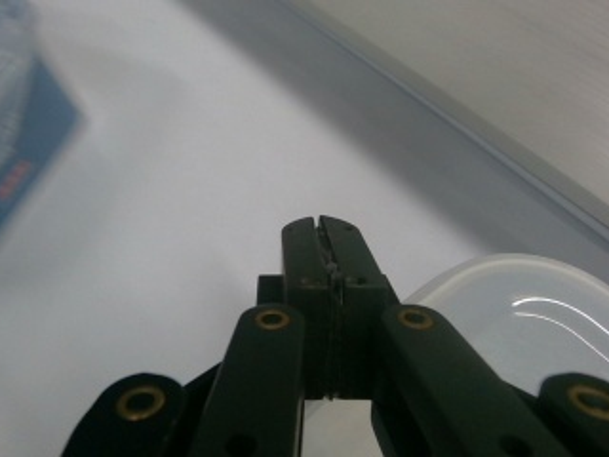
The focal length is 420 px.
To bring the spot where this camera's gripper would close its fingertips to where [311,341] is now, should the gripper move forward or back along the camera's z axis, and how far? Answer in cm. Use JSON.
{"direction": "back", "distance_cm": 3.4}

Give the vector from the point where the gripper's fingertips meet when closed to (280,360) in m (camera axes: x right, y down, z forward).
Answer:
(-0.006, 0.013, -0.051)

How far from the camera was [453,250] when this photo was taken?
0.17 m

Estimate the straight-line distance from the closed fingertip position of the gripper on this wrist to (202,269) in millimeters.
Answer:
73

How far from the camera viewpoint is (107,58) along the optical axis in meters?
0.22

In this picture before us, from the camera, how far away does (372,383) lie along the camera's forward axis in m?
0.08

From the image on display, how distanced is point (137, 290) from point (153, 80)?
0.11 meters

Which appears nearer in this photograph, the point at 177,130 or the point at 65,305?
the point at 65,305

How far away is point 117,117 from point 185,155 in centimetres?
4.5

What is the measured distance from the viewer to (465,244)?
17.5cm

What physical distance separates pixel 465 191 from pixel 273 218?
3.34 inches

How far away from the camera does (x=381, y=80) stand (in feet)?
0.69

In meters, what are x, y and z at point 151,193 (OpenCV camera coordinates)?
(-0.070, -0.016, 0.185)

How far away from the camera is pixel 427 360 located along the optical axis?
62 mm

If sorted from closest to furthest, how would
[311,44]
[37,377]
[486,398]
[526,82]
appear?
1. [486,398]
2. [37,377]
3. [526,82]
4. [311,44]

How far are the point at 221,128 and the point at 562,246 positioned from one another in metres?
0.16

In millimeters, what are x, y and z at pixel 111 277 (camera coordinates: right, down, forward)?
(-80, 20, 167)

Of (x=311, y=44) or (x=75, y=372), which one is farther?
(x=311, y=44)

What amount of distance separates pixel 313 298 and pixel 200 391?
0.03m

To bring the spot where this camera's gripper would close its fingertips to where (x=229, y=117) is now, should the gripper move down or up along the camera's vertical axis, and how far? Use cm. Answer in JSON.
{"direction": "up", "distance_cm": 6.2}

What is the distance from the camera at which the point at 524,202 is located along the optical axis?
182mm

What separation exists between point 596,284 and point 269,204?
133 millimetres

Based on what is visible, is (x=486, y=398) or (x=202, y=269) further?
(x=202, y=269)

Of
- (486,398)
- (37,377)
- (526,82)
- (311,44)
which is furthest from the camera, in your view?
(311,44)

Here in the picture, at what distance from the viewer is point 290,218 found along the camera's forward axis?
7.08 inches

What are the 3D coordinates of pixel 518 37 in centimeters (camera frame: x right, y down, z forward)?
(10.3, -9.2, 20.4)

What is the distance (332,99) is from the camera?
208 millimetres
